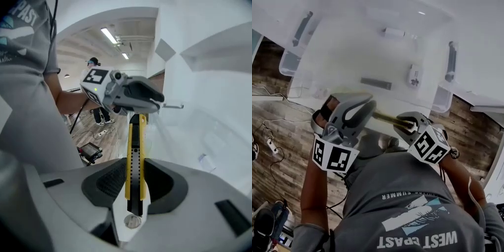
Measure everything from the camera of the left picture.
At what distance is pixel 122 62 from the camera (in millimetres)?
4333

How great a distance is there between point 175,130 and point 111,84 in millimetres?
680

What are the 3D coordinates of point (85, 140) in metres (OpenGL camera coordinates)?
(-0.957, -0.340, -1.654)

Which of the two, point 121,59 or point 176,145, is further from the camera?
point 121,59

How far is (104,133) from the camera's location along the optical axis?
71.73 inches

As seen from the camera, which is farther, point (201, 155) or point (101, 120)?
point (101, 120)

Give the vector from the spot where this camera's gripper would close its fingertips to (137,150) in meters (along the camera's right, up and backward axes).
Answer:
(0.012, 0.011, -0.010)

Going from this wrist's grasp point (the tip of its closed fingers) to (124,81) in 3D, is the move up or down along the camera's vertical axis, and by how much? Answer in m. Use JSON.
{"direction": "up", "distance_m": 0.165}

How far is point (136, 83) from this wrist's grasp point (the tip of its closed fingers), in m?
0.166

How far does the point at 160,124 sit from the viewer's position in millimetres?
697

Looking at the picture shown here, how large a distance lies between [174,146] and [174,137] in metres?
0.113

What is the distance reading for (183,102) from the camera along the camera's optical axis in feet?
1.442

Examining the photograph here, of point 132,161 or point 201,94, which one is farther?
point 201,94

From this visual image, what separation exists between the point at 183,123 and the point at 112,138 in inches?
56.01

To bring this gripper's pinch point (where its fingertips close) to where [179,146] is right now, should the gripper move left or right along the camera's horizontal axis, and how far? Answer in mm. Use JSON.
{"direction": "right", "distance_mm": 385}

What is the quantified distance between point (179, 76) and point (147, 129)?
1.946 ft

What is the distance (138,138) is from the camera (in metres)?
0.126

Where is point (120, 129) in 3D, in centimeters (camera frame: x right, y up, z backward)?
(-13.5, -9.6, -193.2)

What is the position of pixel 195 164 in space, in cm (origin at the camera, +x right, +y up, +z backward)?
(41.9, -24.6, -31.5)

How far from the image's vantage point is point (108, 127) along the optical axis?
2.039 meters

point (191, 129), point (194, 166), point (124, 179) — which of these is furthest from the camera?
point (191, 129)

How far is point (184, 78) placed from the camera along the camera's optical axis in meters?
0.489

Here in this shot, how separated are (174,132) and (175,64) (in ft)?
2.092

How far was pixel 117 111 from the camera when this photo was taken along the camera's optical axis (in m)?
0.213

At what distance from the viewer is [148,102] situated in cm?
14.1

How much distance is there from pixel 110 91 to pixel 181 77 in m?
0.729

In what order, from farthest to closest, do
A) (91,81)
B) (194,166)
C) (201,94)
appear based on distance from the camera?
(201,94) → (194,166) → (91,81)
